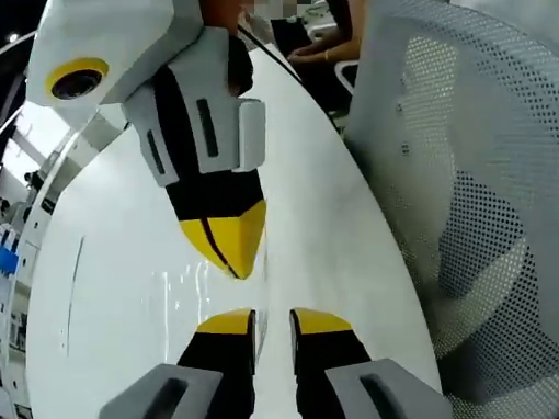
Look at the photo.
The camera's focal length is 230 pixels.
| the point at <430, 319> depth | 6 inches |
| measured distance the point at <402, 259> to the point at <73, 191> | 43 inches |
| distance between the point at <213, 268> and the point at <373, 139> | 8 inches |
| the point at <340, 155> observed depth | 10 inches |
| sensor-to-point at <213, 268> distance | 9 inches |
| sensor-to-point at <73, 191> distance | 27 inches |
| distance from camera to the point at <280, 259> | 8 inches |
